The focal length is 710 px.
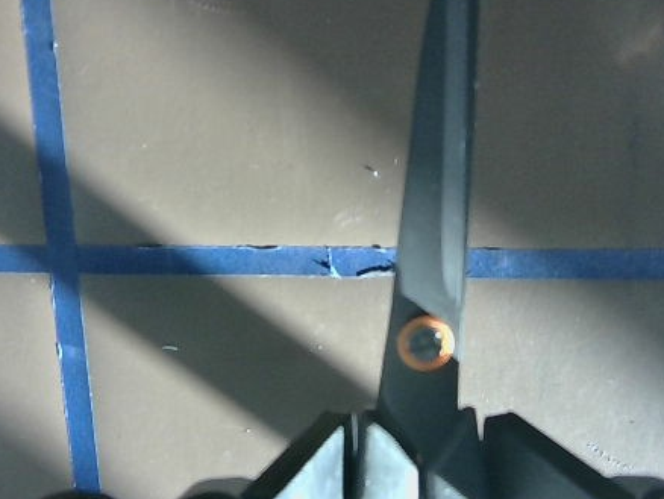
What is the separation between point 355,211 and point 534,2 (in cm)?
8.5

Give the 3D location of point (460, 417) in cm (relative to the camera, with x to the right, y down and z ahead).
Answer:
(2.5, 3.3, 13.6)

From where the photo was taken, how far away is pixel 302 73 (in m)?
0.227

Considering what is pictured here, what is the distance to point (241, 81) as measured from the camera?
0.751 feet

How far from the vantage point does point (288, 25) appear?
0.735 feet

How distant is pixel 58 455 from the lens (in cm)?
26.1

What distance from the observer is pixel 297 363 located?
9.68 inches

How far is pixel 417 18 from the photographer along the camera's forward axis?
22.0 centimetres

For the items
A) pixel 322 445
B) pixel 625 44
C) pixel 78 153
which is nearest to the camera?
pixel 322 445

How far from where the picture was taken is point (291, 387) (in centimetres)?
24.8

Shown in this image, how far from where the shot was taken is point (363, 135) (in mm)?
229

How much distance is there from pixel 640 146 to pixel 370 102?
0.087 m

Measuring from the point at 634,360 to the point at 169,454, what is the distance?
0.547 ft

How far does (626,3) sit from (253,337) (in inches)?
6.32

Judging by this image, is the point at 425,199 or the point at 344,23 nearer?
the point at 425,199

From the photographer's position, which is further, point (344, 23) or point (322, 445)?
point (344, 23)

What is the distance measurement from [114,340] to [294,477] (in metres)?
0.149

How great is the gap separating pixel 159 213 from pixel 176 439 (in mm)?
82

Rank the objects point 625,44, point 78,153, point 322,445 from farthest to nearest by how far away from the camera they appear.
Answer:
point 78,153 > point 625,44 > point 322,445

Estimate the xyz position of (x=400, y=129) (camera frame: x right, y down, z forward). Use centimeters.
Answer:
(2.2, -3.8, 22.7)

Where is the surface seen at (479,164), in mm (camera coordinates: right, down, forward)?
(48, -27, 227)

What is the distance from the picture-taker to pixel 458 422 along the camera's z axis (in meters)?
0.136

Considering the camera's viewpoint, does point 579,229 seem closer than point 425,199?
No
